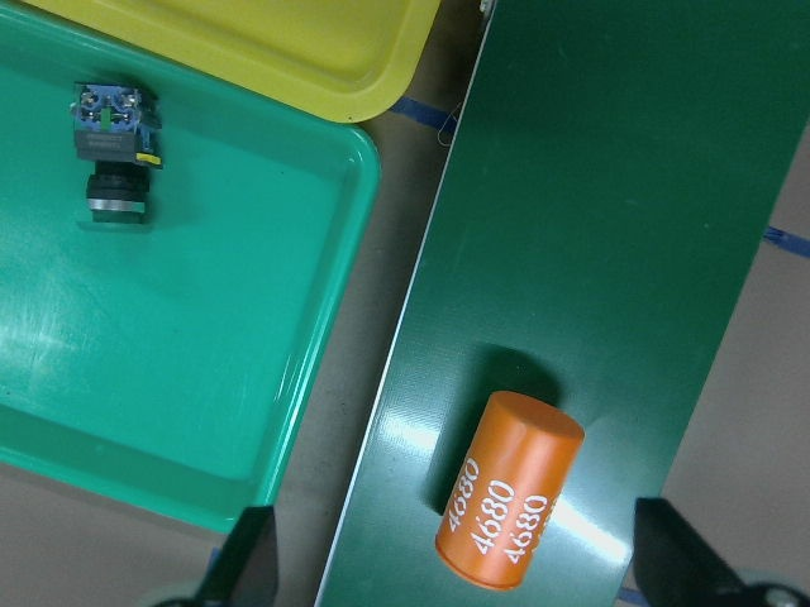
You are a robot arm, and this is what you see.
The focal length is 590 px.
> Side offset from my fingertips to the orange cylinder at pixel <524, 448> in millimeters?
38 to the right
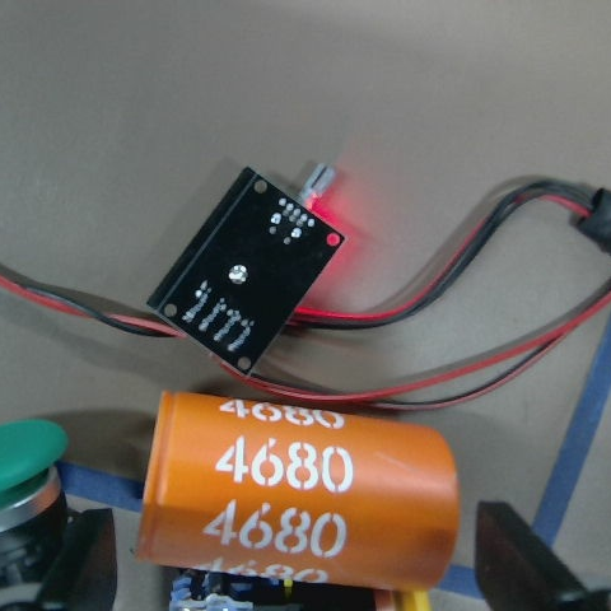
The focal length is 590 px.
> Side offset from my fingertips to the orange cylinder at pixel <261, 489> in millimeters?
8 to the left
